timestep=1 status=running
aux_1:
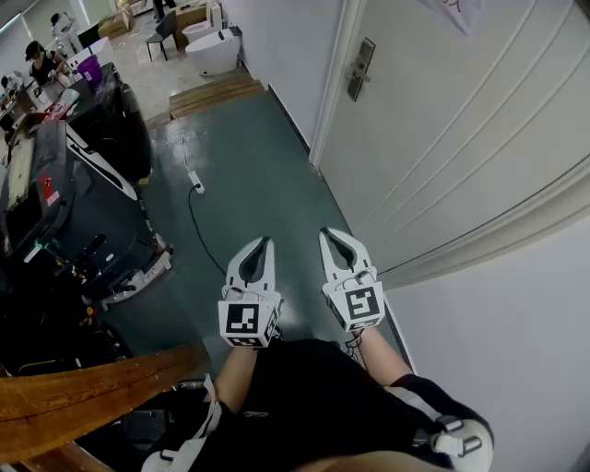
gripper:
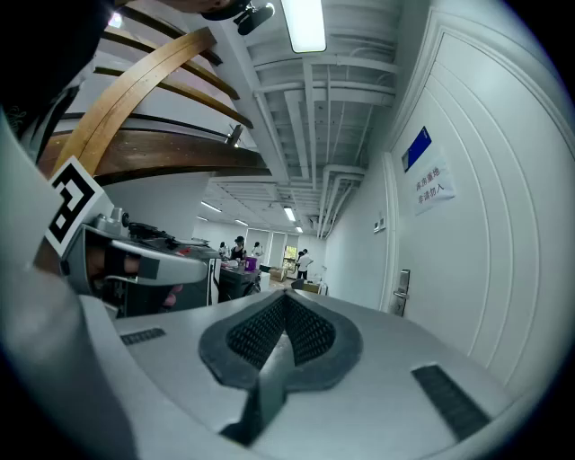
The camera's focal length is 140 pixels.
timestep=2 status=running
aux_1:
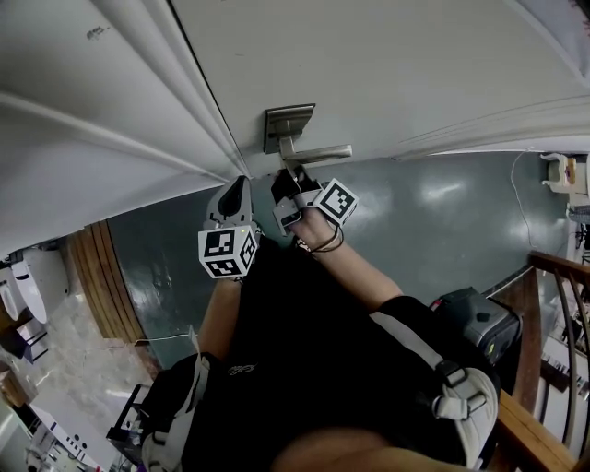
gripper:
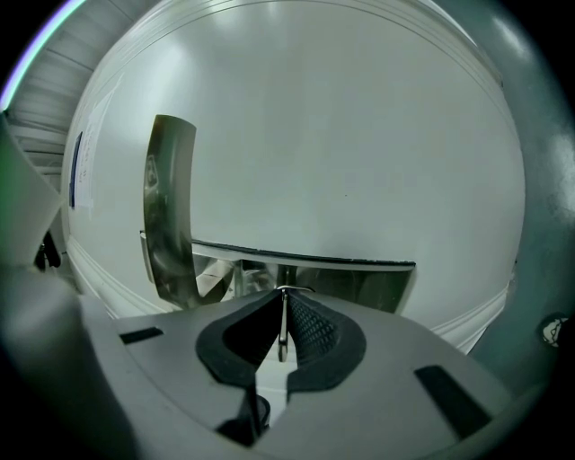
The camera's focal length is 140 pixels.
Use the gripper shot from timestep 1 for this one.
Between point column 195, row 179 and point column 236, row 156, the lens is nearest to point column 236, row 156.
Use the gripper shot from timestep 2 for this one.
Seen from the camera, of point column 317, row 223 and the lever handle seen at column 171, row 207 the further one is point column 317, row 223.
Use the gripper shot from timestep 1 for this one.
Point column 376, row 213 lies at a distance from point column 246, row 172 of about 2.10 metres.
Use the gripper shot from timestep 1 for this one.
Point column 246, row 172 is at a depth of 2.27 metres.
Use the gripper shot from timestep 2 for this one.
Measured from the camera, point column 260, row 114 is 0.10 metres away.
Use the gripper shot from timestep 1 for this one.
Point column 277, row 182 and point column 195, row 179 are 1.53 metres apart.
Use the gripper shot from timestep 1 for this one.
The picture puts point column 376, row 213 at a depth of 1.10 metres.
